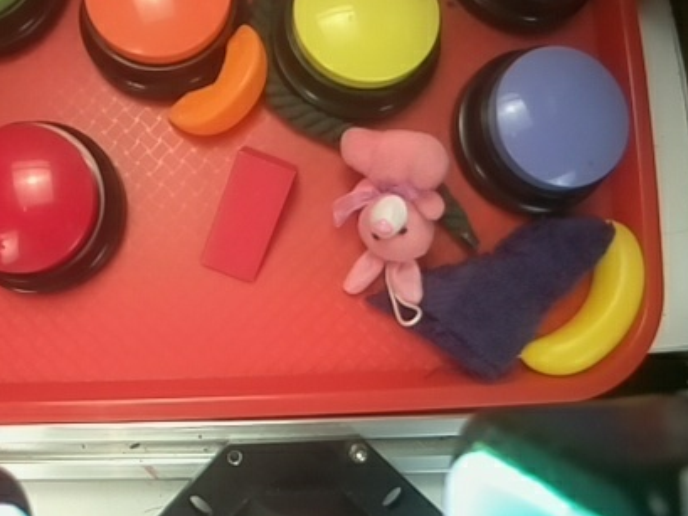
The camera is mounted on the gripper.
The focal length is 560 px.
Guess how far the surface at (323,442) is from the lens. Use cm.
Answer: around 26.2 centimeters
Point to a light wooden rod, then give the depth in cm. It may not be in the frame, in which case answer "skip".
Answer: skip
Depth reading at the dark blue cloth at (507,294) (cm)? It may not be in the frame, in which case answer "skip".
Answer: around 28.9 centimeters
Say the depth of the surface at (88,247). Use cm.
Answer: around 25.1 centimeters
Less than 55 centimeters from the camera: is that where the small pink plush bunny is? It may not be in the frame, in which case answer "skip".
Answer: yep
